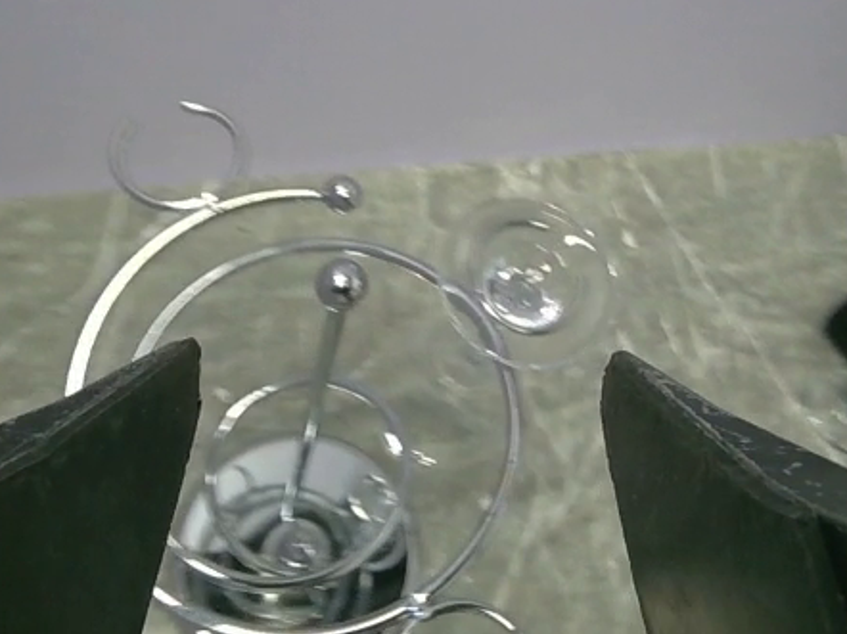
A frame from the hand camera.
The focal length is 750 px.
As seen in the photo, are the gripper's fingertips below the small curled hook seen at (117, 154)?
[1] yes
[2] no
1
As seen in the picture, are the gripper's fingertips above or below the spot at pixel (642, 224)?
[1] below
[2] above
1
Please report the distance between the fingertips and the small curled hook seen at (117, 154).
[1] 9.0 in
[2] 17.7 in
2
